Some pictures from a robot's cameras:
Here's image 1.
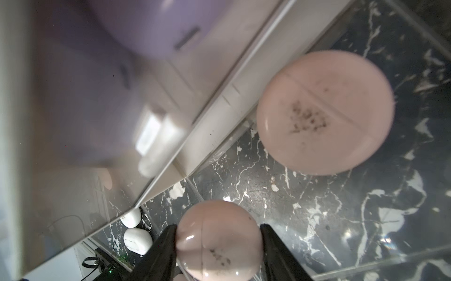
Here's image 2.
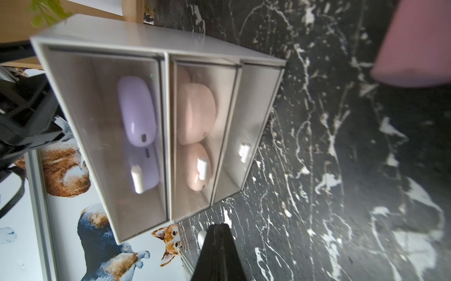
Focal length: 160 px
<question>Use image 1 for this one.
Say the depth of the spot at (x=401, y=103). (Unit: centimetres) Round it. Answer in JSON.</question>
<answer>{"answer_cm": 10}</answer>
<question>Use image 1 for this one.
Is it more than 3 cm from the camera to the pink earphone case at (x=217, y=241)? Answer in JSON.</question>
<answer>{"answer": true}</answer>
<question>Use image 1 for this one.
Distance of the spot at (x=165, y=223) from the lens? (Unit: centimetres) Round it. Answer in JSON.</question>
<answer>{"answer_cm": 25}</answer>
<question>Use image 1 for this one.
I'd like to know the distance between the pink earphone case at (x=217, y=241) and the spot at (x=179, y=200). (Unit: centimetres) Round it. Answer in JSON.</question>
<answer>{"answer_cm": 16}</answer>
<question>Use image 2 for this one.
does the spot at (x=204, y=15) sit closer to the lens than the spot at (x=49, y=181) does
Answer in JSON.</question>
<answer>{"answer": true}</answer>
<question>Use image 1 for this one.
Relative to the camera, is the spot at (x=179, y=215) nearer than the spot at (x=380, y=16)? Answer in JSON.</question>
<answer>{"answer": false}</answer>
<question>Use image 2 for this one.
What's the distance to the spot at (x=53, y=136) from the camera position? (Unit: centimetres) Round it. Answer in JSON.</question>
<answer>{"answer_cm": 15}</answer>
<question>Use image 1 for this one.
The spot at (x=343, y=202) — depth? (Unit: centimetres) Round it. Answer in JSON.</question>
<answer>{"answer_cm": 13}</answer>
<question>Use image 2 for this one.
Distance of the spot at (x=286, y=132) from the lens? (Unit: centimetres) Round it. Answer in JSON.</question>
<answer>{"answer_cm": 14}</answer>
